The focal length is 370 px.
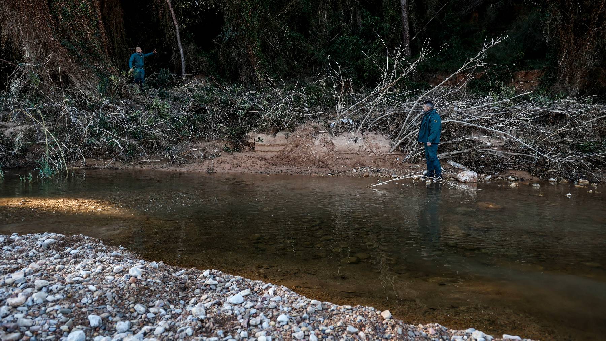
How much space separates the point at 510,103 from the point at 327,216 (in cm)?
740

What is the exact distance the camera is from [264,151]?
10.5 m

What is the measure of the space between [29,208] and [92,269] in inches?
125

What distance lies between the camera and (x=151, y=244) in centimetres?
398

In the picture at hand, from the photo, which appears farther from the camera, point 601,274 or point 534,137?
point 534,137

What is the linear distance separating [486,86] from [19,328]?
1545 centimetres

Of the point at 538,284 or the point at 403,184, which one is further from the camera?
the point at 403,184

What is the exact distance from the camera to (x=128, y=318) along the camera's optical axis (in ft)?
7.93

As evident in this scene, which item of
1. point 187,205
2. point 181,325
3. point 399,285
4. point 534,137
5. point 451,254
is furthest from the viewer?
point 534,137

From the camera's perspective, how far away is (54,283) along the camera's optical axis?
2697mm

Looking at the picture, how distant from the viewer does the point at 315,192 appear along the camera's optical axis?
692 centimetres

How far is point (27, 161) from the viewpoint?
962 centimetres

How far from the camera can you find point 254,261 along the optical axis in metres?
3.61

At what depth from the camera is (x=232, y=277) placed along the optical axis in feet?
10.1

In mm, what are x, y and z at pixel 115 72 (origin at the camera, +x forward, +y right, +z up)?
(12000, -6082, 3180)

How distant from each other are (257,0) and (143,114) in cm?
620

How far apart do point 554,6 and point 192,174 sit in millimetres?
12291

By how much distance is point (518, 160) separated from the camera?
930 centimetres

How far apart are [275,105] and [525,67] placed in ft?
33.8

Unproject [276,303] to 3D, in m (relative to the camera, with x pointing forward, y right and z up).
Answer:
(2.64, -0.19, -0.95)

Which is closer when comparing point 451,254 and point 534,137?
point 451,254

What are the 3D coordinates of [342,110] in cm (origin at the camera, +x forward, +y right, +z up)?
(1023, 110, 165)

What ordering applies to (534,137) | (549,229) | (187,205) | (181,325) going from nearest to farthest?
(181,325)
(549,229)
(187,205)
(534,137)
